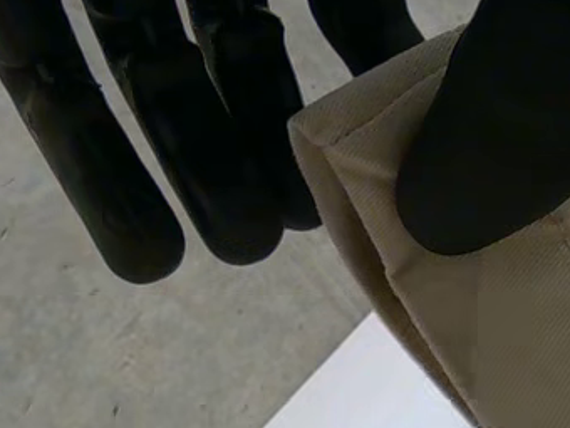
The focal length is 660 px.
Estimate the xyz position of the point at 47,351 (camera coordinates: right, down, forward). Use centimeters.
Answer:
(-18.5, 10.8, 51.5)

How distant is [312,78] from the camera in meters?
0.617

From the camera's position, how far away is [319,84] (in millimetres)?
618

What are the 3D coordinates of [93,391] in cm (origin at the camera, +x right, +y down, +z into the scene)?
(-15.3, 14.2, 52.3)

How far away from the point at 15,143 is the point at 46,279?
0.107 meters

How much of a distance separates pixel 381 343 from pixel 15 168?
31.7 centimetres

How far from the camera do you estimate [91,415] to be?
20.47 inches

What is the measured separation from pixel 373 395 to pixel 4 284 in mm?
292

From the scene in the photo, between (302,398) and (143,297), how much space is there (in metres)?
0.159

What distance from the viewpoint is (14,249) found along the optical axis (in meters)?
0.516

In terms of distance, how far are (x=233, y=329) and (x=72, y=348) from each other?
0.132m

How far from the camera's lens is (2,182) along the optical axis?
51.8 cm

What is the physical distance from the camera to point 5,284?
51.0 centimetres

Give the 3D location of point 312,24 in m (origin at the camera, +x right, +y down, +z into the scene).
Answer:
(0.026, -0.173, 0.622)

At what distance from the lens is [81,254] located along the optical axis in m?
0.532

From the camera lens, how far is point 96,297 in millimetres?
532

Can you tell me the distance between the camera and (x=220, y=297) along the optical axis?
0.565 metres

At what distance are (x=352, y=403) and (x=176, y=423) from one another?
0.525 feet
